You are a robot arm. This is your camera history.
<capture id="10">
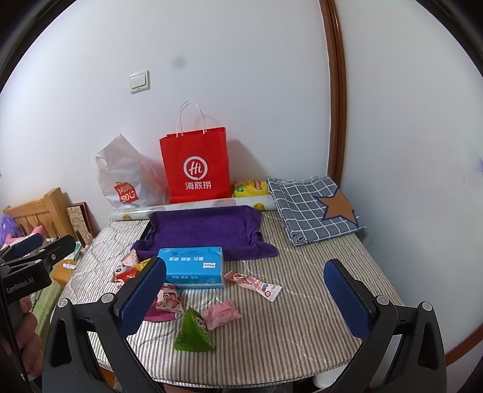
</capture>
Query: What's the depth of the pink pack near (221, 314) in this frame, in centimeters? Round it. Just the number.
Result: 30
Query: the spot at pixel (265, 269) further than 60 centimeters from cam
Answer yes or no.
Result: no
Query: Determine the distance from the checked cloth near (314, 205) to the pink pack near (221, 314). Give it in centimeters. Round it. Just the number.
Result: 46
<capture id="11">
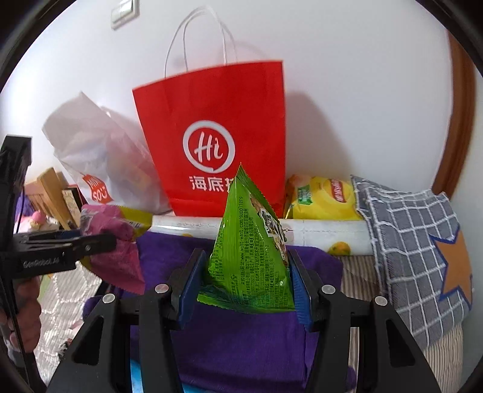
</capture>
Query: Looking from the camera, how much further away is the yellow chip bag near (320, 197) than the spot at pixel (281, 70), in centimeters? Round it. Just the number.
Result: 16
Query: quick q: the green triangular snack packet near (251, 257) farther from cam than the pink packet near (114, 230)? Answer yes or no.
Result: no
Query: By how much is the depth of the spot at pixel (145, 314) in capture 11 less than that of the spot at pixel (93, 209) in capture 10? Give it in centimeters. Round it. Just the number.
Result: 71
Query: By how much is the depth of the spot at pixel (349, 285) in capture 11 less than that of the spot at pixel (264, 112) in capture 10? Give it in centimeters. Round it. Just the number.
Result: 43
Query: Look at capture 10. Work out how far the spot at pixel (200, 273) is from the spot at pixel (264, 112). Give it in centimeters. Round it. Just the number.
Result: 61
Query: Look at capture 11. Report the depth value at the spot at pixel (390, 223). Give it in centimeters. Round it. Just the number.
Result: 22
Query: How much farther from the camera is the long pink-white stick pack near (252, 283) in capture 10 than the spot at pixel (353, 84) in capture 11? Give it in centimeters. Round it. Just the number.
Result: 12
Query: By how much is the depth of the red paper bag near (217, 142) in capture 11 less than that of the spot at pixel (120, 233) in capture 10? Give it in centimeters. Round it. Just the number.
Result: 30
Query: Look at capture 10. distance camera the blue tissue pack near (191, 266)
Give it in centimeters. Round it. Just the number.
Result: 36
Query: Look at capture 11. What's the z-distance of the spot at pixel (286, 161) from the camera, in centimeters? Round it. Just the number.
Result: 38
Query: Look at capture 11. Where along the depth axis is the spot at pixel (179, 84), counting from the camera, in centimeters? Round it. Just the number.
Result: 20
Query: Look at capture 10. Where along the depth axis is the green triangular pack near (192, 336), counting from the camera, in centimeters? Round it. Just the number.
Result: 25
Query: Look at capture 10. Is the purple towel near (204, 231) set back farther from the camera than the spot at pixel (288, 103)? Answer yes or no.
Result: no
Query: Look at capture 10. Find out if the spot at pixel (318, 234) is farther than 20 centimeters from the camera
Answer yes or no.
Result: yes
